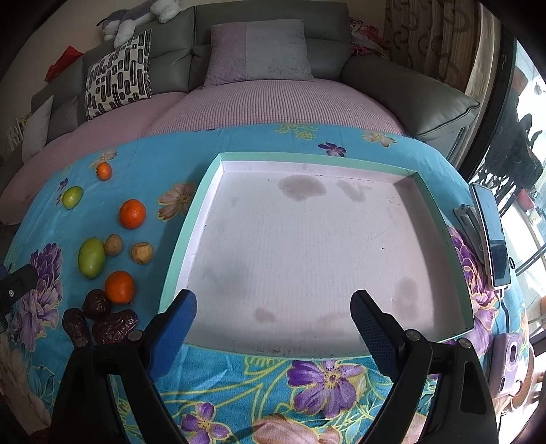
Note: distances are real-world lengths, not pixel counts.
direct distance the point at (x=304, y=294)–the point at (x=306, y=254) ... 4 centimetres
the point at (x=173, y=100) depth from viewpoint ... 68 centimetres
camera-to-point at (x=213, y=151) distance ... 32 centimetres
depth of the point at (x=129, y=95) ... 59 centimetres
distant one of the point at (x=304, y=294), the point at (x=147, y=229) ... the point at (x=147, y=229)
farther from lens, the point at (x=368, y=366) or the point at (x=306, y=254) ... the point at (x=306, y=254)
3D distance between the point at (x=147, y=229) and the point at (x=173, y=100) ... 77 centimetres
